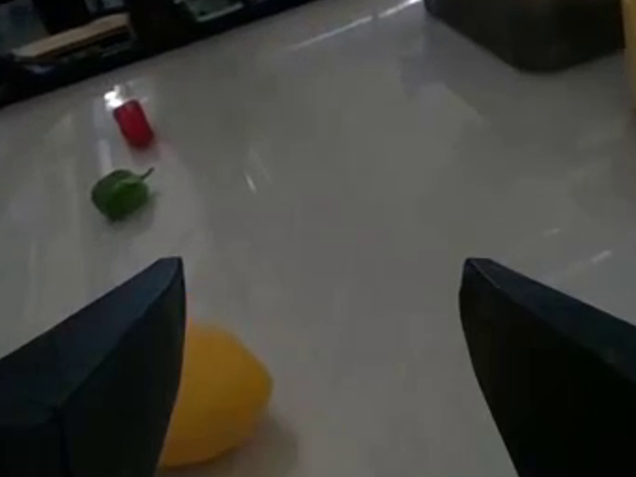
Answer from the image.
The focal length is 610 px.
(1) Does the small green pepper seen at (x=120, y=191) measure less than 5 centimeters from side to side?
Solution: Yes.
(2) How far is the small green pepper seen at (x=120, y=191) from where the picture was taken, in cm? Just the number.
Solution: 38
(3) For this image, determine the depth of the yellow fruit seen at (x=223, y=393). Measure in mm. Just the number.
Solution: 224
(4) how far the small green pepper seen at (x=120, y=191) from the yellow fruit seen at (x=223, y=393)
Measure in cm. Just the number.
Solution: 19
